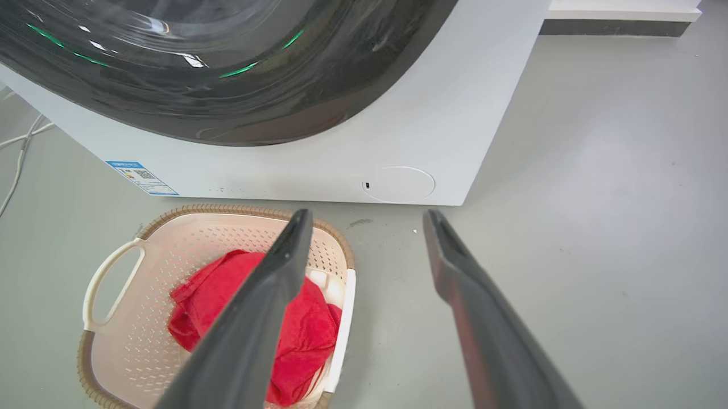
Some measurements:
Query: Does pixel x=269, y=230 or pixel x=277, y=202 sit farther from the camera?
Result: pixel x=277, y=202
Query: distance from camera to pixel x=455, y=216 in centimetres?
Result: ~49.1 cm
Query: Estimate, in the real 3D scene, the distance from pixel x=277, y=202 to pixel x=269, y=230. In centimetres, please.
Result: ~15.0 cm
